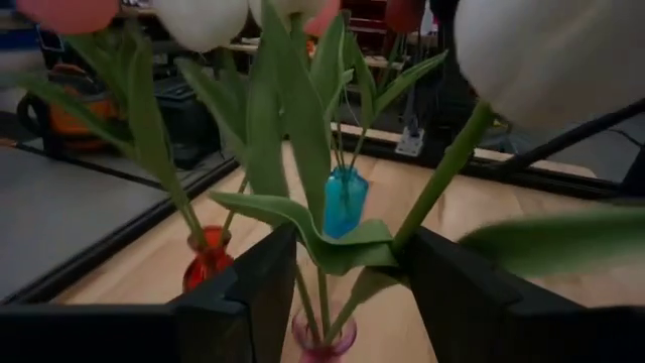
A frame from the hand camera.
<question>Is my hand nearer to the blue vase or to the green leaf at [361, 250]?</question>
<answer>The green leaf.</answer>
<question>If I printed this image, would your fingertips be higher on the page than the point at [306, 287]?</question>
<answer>Yes.</answer>
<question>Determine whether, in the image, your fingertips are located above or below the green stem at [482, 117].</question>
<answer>Below.</answer>
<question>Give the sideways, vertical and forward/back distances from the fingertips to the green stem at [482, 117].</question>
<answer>Right 27 millimeters, up 44 millimeters, back 20 millimeters.</answer>
